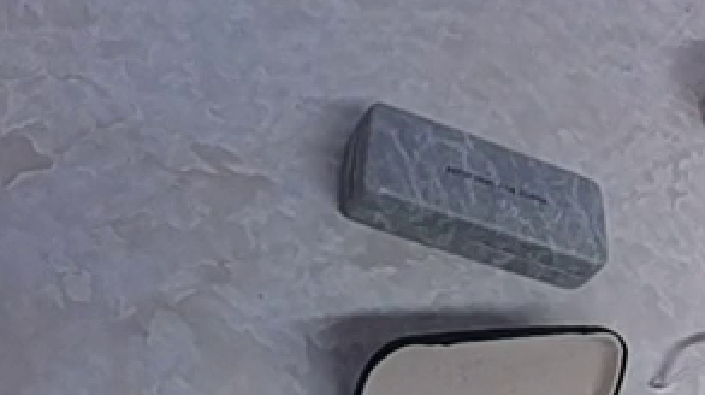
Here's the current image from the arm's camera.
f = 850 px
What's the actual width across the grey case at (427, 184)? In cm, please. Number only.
6.9

